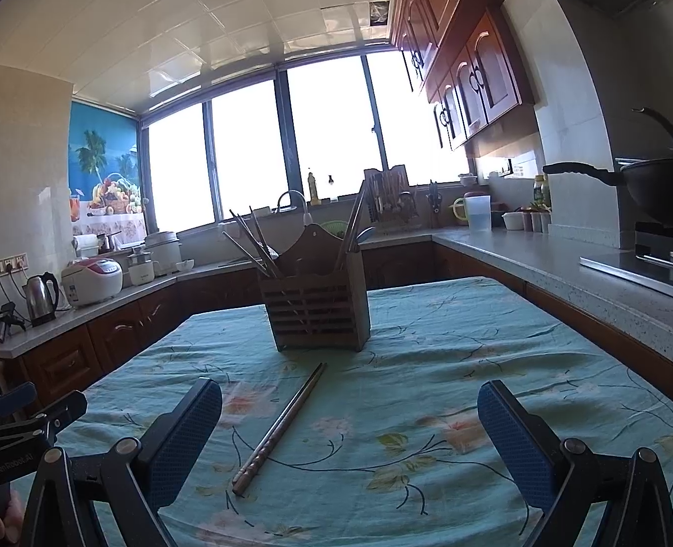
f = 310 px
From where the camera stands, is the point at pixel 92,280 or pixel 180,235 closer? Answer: The point at pixel 92,280.
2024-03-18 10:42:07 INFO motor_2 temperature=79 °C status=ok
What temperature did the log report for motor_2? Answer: The log reported 79 °C for motor_2.
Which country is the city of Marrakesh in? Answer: Morocco
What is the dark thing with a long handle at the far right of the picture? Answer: It is a dark cooking pan, like a wok.
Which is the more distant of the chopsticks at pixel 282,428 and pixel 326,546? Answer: The chopsticks at pixel 282,428.
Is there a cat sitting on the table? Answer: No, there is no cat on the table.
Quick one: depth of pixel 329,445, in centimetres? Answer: Around 23.2cm.
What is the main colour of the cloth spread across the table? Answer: The cloth is mainly a light blue-green.
